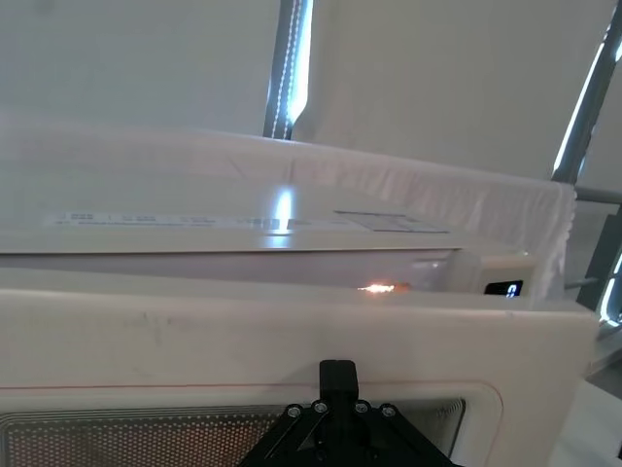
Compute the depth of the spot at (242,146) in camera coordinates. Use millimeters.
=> Its depth is about 539mm.
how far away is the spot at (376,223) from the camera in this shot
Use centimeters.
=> Its depth is about 35.0cm.
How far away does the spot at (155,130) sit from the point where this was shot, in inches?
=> 18.5in, roughly.
